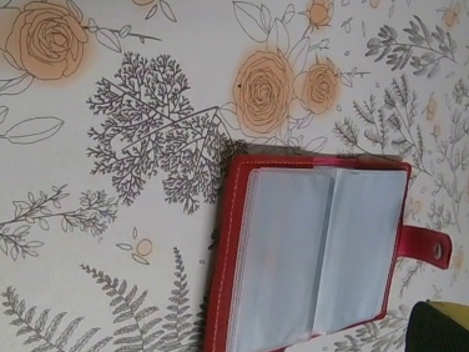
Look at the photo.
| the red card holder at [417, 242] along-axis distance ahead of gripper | 18.1 centimetres |
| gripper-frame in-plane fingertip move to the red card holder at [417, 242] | right 14.7 centimetres; down 11.5 centimetres |
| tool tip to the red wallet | 17.3 centimetres |
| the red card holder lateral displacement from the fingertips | right 14.7 centimetres |
